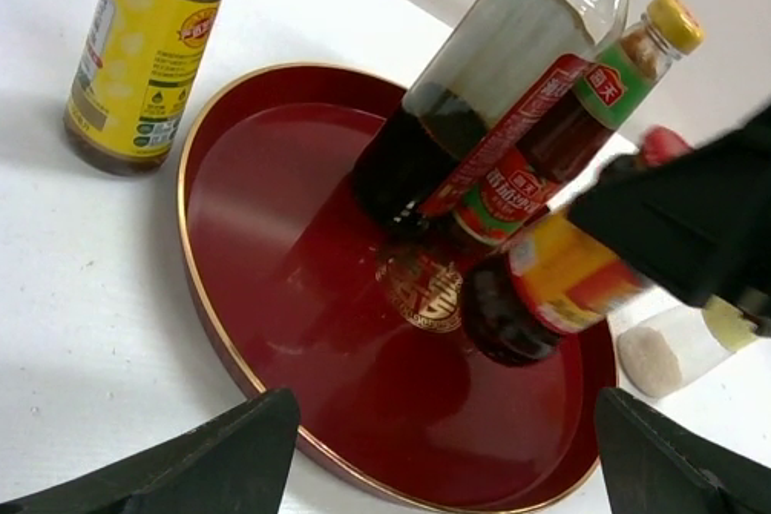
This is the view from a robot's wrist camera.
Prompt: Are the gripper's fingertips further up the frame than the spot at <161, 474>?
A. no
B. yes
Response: B.

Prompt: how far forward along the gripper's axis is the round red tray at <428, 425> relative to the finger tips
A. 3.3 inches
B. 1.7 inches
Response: A.

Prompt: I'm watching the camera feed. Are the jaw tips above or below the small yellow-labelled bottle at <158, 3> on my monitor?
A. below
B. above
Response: A.

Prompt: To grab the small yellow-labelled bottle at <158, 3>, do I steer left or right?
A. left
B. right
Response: A.

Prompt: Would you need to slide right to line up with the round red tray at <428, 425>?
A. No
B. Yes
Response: A.

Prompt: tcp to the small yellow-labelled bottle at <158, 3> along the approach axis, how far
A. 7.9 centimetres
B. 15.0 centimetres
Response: B.

